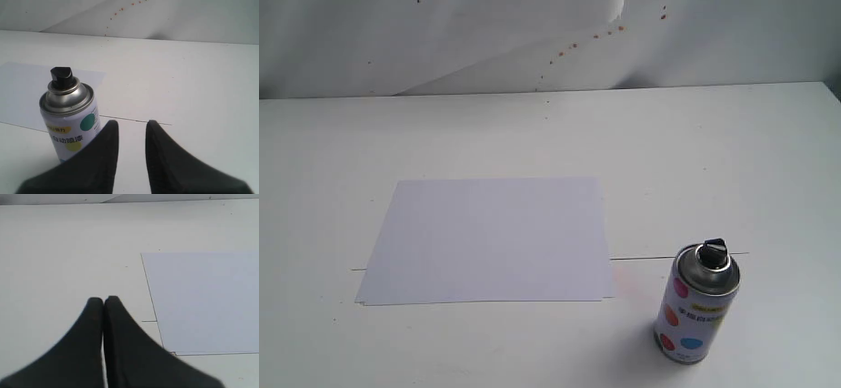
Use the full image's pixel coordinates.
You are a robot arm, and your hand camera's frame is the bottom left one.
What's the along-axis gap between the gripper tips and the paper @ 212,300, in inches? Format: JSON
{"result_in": 9.5}

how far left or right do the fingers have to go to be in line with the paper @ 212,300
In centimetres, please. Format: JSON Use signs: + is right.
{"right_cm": 15.7}

